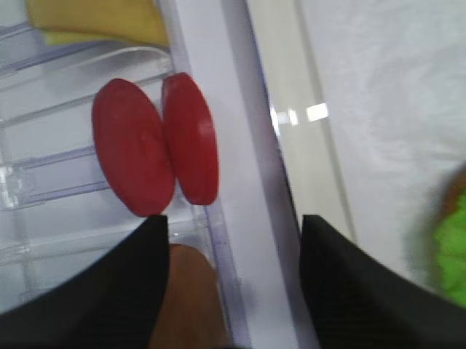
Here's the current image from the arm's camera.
Q1. Report the distance the tomato slice at pixel <188, 123> lies ahead of the fingertips along the gripper's heading. (Unit: millimetres)
A1. Around 81 mm.

Q2. Compute the up-down displacement of the tomato slice at pixel <188, 123> from the gripper's pointing axis in the gripper's own frame. (Unit: millimetres)
A2. Up 18 mm.

Q3. Tell me the sideways distance I'd have to cover to line up with the tomato slice at pixel <188, 123>. (Unit: millimetres)
A3. Left 25 mm.

